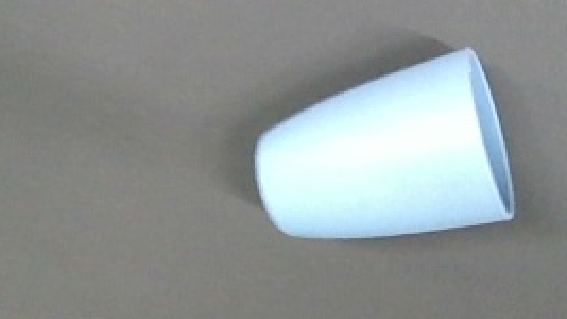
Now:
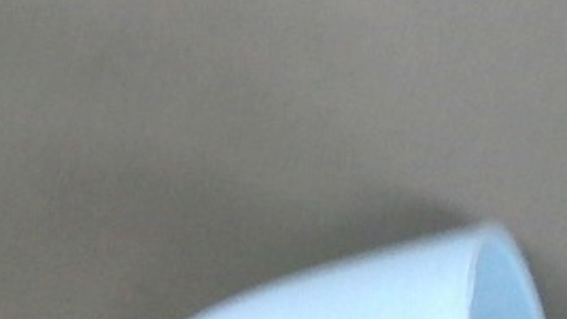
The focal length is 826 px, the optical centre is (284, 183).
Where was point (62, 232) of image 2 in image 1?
[164, 91]
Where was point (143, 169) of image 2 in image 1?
[228, 41]
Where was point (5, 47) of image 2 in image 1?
out of view
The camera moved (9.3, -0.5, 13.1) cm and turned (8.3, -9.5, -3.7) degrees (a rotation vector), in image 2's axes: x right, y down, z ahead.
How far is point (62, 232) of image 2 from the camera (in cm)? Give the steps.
Same point in image 1: (164, 91)
Lens distortion: small
Without the rotation = (164, 91) rotated by (-8.3, 9.5, 3.7) degrees = (304, 209)
Parallax in x = 304 - 62 = 242 px
Pixels from centre = 304 - 284 = 20 px
Depth = (focal length * move right - pixels from centre * move ahead) / parallax = (826 * 9.3 - 20 * 13.1) / 242 = (7681.8 - 262) / 242 = 7419.8 / 242 = 30.7 cm
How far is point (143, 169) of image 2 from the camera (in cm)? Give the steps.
Same point in image 1: (228, 41)
Lens distortion: small
Without the rotation = (228, 41) rotated by (-8.3, 9.5, 3.7) degrees = (371, 163)
Parallax in x = 371 - 143 = 228 px
Pixels from centre = 371 - 284 = 87 px
Depth = (focal length * move right - pixels from centre * move ahead) / parallax = (826 * 9.3 - 87 * 13.1) / 228 = (7681.8 - 1139.7) / 228 = 6542.1 / 228 = 28.7 cm
